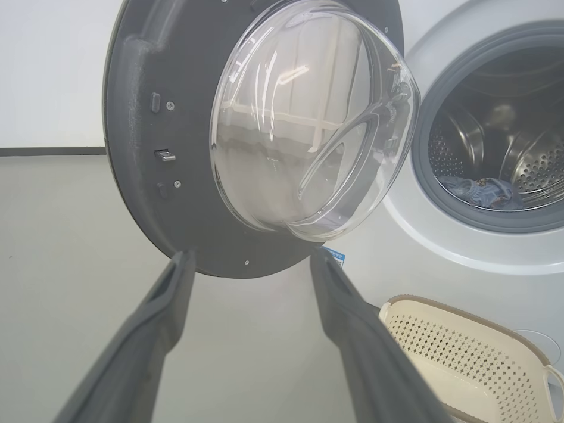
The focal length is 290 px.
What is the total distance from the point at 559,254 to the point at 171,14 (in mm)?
657

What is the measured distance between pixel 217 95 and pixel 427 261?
0.55m

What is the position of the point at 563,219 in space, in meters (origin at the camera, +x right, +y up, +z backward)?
(0.452, -0.013, -0.476)

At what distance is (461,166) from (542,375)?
1.291 feet

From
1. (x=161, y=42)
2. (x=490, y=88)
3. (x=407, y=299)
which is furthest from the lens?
(x=407, y=299)

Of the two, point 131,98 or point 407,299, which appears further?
point 407,299

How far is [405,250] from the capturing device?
2.088 ft

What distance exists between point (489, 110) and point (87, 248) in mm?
1001

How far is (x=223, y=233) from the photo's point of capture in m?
0.35

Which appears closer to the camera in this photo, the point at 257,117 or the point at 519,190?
the point at 257,117

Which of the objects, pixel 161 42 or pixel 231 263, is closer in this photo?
pixel 161 42

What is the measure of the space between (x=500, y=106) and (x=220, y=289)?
675mm

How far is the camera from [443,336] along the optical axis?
59.2 cm

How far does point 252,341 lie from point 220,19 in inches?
21.96

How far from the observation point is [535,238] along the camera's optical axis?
50.5 centimetres

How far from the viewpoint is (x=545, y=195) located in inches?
20.80

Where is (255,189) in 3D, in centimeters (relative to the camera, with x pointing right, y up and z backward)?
(-3.0, 2.5, -32.8)

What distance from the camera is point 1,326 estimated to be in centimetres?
55.7

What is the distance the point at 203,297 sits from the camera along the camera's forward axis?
0.68 metres

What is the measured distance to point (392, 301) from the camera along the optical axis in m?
0.66

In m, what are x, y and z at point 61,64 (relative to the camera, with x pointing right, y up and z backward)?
(-0.958, 0.641, -1.145)

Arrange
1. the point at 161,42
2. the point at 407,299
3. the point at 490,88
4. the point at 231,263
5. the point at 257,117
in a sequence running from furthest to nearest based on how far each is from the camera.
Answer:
the point at 407,299, the point at 490,88, the point at 231,263, the point at 257,117, the point at 161,42

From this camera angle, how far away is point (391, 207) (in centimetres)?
60.8
